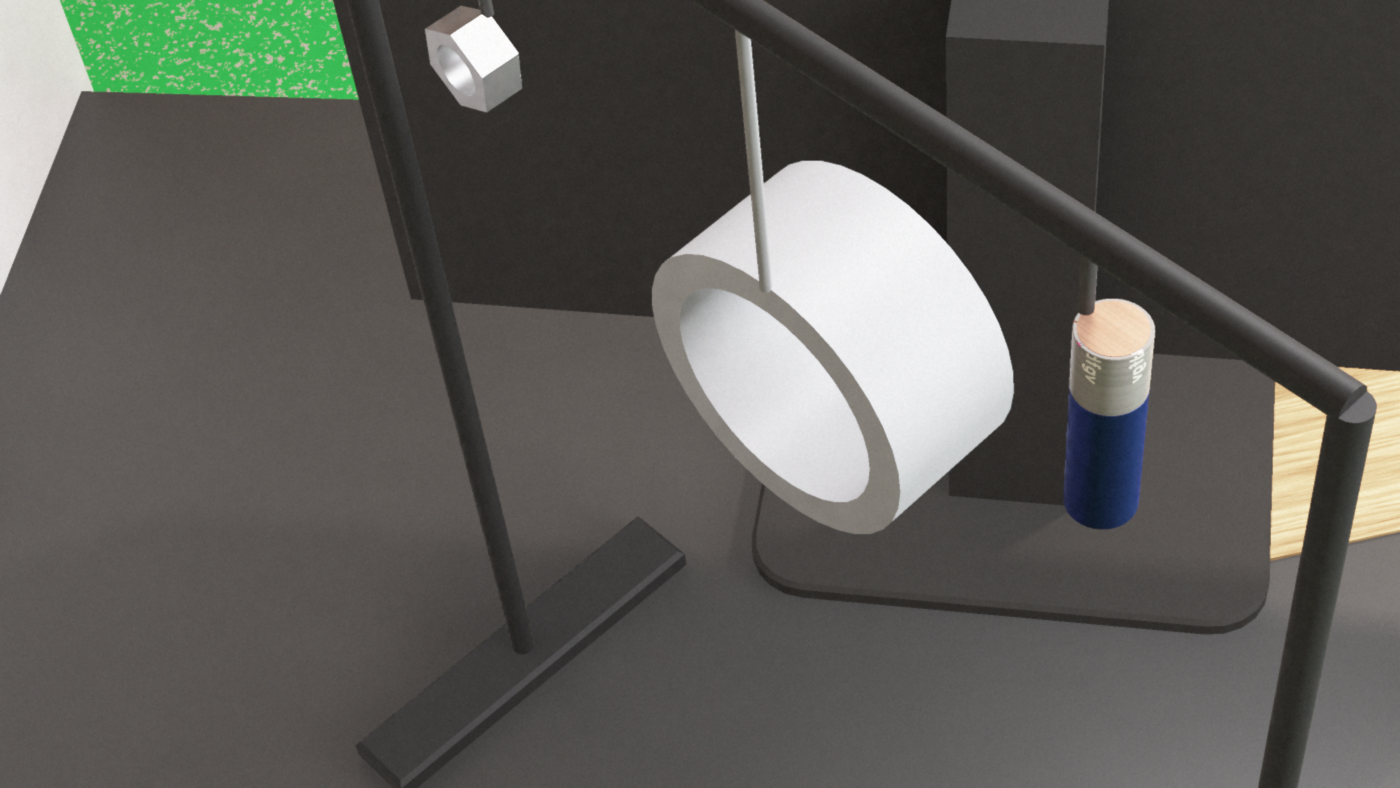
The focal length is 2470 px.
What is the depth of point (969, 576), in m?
1.048
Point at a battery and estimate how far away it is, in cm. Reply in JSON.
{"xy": [1107, 413], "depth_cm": 56.5}
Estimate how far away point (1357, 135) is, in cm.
90.7
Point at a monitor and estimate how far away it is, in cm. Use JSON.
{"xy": [1063, 90], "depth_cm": 87.8}
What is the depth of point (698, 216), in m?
1.001
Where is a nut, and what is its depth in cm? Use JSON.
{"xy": [474, 58], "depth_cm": 69.8}
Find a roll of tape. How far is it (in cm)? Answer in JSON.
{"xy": [861, 329], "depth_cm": 67.1}
